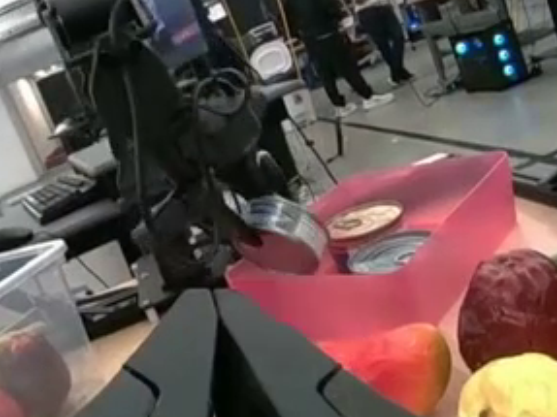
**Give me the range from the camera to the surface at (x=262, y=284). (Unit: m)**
0.54 m

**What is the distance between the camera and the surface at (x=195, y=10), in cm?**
106 cm

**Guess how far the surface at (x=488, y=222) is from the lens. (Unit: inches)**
24 in

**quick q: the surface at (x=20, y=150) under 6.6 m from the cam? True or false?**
true

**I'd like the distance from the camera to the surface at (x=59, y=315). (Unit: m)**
0.60 m

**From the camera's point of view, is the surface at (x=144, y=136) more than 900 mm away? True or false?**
false

